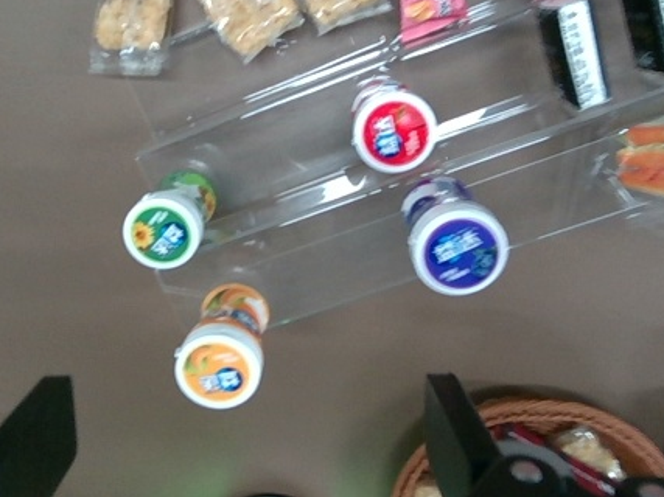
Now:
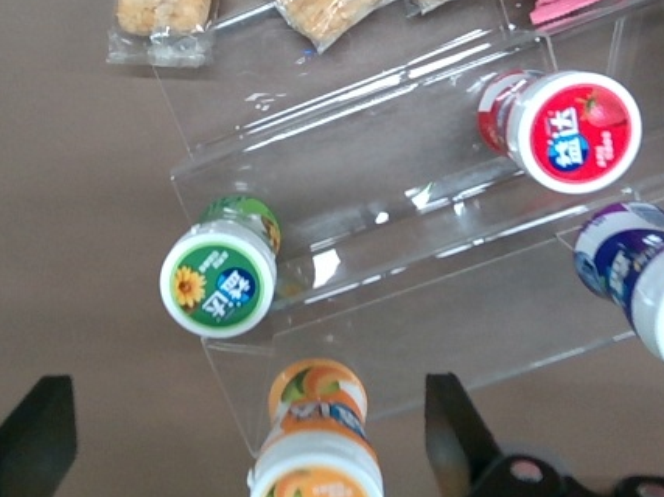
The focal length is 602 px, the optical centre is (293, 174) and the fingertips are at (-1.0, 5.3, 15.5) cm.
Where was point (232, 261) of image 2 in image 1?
[170, 217]
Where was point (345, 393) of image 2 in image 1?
[248, 305]
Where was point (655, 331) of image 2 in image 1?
[413, 259]
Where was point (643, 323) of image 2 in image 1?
[409, 254]
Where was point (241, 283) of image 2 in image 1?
[177, 232]
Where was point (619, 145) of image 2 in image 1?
[422, 140]
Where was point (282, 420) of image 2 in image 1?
[202, 319]
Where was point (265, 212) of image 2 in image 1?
[202, 182]
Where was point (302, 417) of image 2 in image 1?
[213, 317]
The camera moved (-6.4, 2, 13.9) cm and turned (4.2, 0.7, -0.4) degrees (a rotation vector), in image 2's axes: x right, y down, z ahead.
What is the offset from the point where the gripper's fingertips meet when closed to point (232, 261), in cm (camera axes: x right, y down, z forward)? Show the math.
Match in image 1: (170, 217)
Lens distortion: small
Without the rotation = (170, 217) rotated by (-4.2, -0.7, 0.4) degrees = (161, 261)
Shift in x = 161 − 232 = -71 px
Pixels from centre = 161 − 293 = -132 px
Depth = (focal length × move right − pixels from centre × move ahead) ÷ shift = (602 × (-6.4) − (-132) × 13.9) ÷ (-71) = (-3852.8 − (-1834.8)) ÷ (-71) = -2018 ÷ (-71) = 28.4 cm
Right of the camera = (x − centre x) × depth ÷ focal length = (232 − 293) × 28.4 ÷ 602 = -2.9 cm
Down from the camera = (y − centre y) × depth ÷ focal length = (261 − 174) × 28.4 ÷ 602 = 4.1 cm
From the fingertips = (right, down, depth) − fingertips = (-2.9, 4.1, 28.4) − (-1.0, 5.3, 15.5) = (-1.9, -1.2, 12.9) cm
If I closed now, would that point be between the fingertips? no
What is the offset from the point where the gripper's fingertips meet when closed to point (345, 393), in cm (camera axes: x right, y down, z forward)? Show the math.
Match in image 1: (248, 305)
Lens distortion: small
Without the rotation = (248, 305) rotated by (-4.2, -0.7, 0.4) degrees = (239, 352)
Shift in x = 239 − 345 = -106 px
Pixels from centre = 239 − 293 = -54 px
Depth = (focal length × move right − pixels from centre × move ahead) ÷ shift = (602 × (-6.4) − (-54) × 13.9) ÷ (-106) = (-3852.8 − (-750.6)) ÷ (-106) = -3102.2 ÷ (-106) = 29.3 cm
Right of the camera = (x − centre x) × depth ÷ focal length = (345 − 293) × 29.3 ÷ 602 = 2.5 cm
Down from the camera = (y − centre y) × depth ÷ focal length = (393 − 174) × 29.3 ÷ 602 = 10.7 cm
From the fingertips = (right, down, depth) − fingertips = (2.5, 10.7, 29.3) − (-1.0, 5.3, 15.5) = (3.5, 5.4, 13.8) cm
If I closed now, would that point be between the fingertips? no
